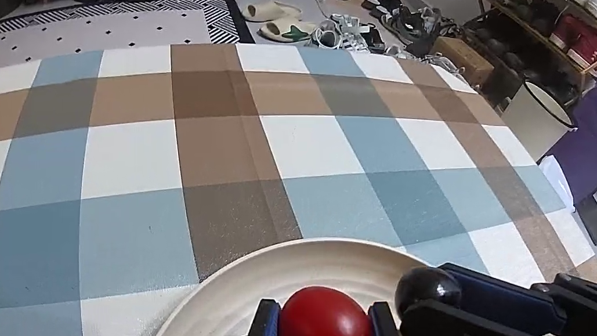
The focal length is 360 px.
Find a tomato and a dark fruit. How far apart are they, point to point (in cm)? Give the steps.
Tomato: at (325, 330), depth ≈ 10.7 cm
Dark fruit: at (422, 283), depth ≈ 12.0 cm
Offset in the image plane ≈ 3.6 cm
Depth offset = 12.0 - 10.7 = 1.3 cm
Straight-line distance = √(offset in the image plane² + depth offset²) = √(3.6² + 1.3²) = 3.8 cm
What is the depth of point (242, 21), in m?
1.37
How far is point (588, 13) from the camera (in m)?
0.95
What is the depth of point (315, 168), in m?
0.27
